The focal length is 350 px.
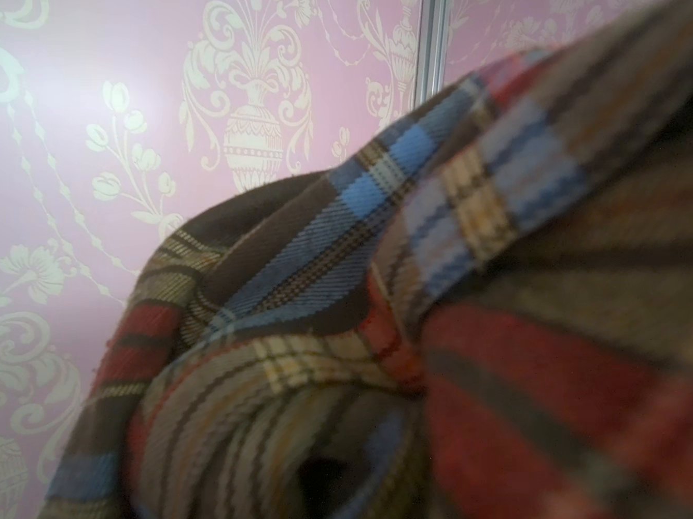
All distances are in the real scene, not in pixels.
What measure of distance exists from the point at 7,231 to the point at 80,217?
0.051 meters

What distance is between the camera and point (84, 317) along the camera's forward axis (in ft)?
0.971

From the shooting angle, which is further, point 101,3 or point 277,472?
point 101,3

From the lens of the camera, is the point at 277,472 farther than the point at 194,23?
No

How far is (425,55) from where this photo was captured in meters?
0.606

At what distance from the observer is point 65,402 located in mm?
293

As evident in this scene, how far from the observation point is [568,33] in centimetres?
50.8

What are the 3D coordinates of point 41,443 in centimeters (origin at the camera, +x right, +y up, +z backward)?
(-27.3, -15.4, -28.3)

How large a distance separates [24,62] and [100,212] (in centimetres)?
11.7

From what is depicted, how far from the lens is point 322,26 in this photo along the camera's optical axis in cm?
45.2

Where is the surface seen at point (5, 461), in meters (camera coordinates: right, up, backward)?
(-0.290, -0.161, -0.266)

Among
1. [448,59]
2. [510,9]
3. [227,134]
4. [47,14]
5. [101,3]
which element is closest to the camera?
[47,14]

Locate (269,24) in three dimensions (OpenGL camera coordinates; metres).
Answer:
(-0.090, 0.252, -0.396)

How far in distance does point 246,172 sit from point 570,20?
1.563 feet

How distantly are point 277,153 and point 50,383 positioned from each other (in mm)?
322

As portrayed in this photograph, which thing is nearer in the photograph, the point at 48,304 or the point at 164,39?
the point at 48,304

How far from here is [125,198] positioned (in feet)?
1.014

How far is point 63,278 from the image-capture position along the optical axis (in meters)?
0.280

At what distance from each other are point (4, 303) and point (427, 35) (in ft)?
2.155

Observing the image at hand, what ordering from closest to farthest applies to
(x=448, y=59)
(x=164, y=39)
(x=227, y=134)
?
(x=164, y=39) < (x=227, y=134) < (x=448, y=59)

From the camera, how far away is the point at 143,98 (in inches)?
12.18

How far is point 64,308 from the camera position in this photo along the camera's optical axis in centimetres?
28.3

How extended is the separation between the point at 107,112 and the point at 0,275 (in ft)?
0.504
